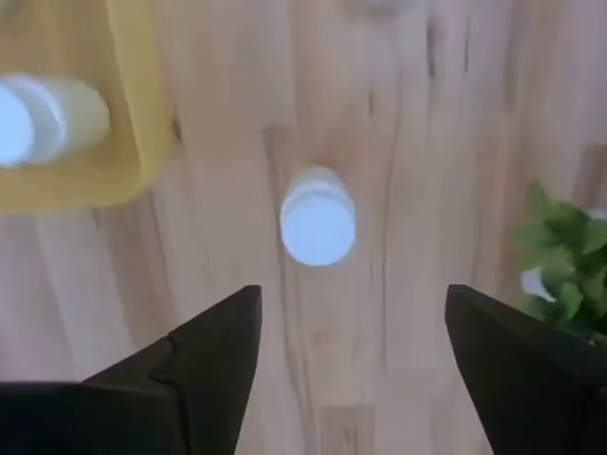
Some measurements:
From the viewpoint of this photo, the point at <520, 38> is 231 mm away.
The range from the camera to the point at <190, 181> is 261 mm.
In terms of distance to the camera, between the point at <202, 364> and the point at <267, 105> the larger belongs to the point at <267, 105>.
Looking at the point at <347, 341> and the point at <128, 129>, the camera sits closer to the point at <128, 129>.
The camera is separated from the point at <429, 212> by 264 mm.
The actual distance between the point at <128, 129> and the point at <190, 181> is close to 47 mm.
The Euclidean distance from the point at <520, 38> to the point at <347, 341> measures 222 mm.
